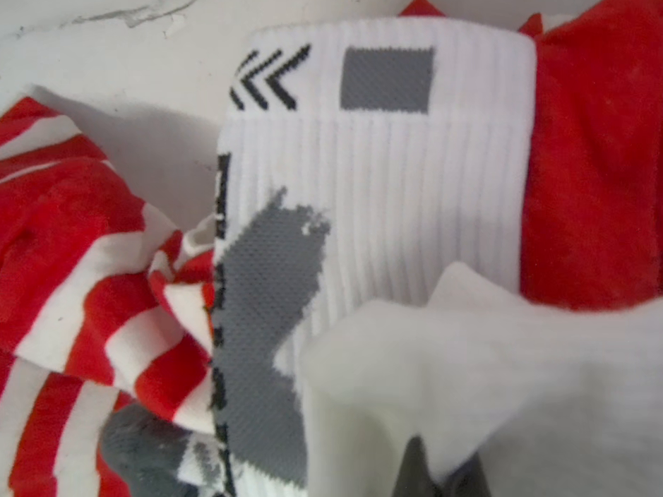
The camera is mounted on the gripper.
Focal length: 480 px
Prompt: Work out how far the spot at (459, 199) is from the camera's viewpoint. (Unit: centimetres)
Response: 9.9

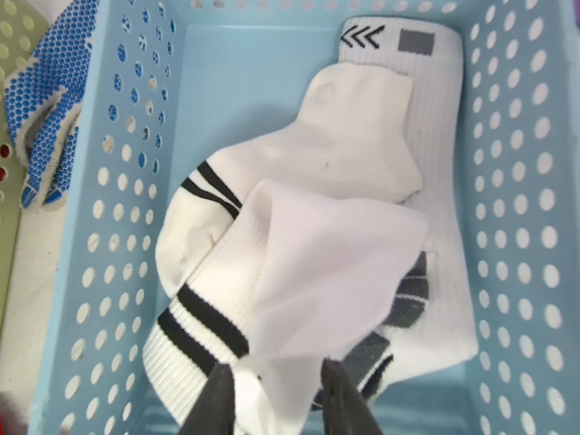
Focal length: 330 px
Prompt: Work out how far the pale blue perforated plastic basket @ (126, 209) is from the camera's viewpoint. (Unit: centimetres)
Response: 17.5

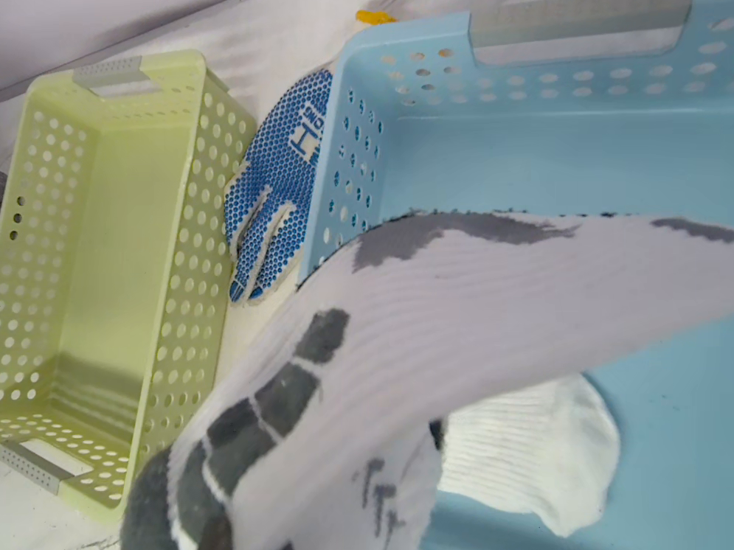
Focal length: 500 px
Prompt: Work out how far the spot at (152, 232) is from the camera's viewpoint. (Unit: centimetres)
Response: 40.5

